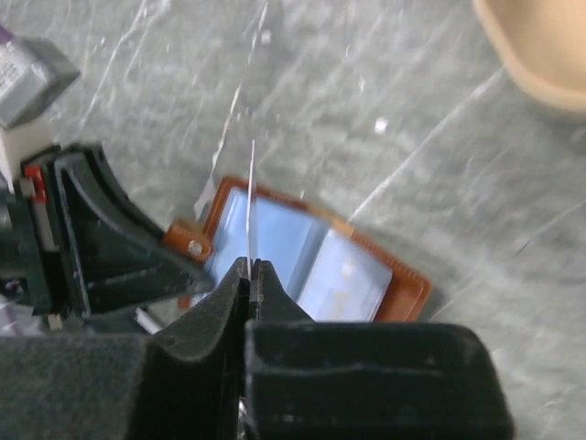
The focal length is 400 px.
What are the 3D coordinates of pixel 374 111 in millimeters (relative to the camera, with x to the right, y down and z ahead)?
(50, -67, 247)

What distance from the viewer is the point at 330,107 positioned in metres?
0.262

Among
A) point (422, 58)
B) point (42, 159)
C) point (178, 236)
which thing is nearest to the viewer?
point (42, 159)

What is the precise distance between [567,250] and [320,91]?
166mm

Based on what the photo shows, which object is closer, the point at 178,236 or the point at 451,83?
the point at 451,83

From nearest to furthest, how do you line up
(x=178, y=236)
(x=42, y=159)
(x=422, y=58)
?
1. (x=42, y=159)
2. (x=422, y=58)
3. (x=178, y=236)

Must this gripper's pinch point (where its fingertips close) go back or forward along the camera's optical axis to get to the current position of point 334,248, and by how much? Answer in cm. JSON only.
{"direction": "forward", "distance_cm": 10.7}

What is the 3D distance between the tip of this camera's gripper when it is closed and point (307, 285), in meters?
0.120

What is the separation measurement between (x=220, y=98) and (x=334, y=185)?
122 millimetres

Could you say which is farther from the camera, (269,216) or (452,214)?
(269,216)

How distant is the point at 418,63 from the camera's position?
0.765 ft

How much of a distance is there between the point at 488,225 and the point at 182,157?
0.237 metres

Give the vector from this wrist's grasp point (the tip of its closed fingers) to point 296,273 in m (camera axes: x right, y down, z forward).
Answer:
(0.016, 0.017, 0.114)

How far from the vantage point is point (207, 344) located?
70mm

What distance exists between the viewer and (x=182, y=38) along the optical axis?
33.0 centimetres

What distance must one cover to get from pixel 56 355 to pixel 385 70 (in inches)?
9.72

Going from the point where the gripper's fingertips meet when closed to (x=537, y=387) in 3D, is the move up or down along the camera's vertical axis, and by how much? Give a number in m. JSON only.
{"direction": "down", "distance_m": 0.067}

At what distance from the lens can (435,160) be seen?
230 mm

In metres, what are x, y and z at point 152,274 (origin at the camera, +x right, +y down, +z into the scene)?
(-0.091, 0.035, 0.252)

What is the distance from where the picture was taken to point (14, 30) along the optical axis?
0.484 m

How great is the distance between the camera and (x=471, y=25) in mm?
219

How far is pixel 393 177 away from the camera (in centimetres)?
24.3

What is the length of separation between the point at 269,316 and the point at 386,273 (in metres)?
0.165

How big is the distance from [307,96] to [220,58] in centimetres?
8.8

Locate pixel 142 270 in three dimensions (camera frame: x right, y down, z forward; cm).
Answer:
(-9.7, 3.3, 25.0)

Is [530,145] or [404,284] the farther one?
[404,284]

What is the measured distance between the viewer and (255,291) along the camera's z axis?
107 millimetres
